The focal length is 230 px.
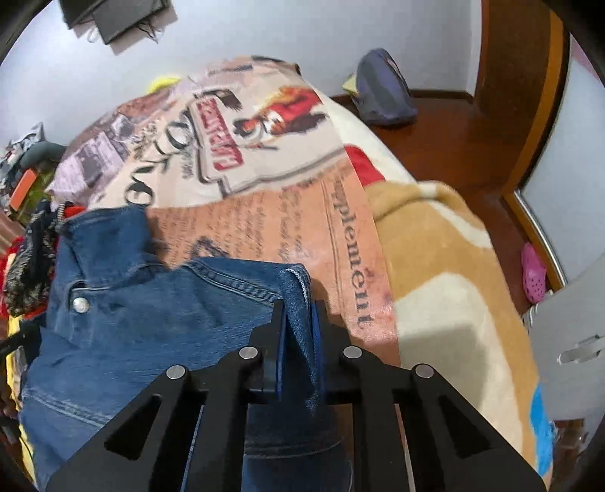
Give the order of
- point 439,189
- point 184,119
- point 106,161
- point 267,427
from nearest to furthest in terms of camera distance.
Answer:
point 267,427
point 439,189
point 184,119
point 106,161

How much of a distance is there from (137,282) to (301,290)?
0.472 feet

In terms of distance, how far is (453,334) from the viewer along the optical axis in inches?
4.48

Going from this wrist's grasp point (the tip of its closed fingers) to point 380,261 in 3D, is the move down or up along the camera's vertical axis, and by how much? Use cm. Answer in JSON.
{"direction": "up", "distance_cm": 2.9}

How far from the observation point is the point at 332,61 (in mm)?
1010

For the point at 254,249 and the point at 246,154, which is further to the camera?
the point at 246,154

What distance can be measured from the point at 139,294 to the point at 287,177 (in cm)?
18.5

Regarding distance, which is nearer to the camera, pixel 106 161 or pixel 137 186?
pixel 137 186

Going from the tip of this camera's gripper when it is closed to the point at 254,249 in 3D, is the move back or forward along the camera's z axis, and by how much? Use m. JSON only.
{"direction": "forward", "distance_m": 0.061}

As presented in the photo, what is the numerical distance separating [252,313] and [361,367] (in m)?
0.09

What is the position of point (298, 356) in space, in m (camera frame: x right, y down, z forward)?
(0.002, 0.051, 0.105)

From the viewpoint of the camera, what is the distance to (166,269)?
0.19 m

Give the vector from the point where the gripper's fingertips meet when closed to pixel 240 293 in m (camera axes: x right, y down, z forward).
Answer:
(-0.038, -0.008, 0.022)

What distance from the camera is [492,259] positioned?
0.519 feet

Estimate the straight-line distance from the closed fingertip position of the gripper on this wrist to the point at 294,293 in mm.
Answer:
16

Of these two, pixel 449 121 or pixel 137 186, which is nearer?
pixel 137 186

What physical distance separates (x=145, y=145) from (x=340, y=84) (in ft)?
4.13

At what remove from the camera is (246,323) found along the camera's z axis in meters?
0.14

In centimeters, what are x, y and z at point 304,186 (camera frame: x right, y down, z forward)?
(0.9, -6.5, 22.6)

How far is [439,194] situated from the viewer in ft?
0.60

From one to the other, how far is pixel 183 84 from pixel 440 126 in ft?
4.41

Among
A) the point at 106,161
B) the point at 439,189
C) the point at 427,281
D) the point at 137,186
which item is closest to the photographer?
the point at 427,281

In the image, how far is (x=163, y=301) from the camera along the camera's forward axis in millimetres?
149

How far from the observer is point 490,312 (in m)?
0.12

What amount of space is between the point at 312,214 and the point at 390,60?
1.33m

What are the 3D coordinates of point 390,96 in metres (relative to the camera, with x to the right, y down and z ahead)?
(0.504, -0.818, 0.957)

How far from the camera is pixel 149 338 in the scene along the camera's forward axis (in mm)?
137
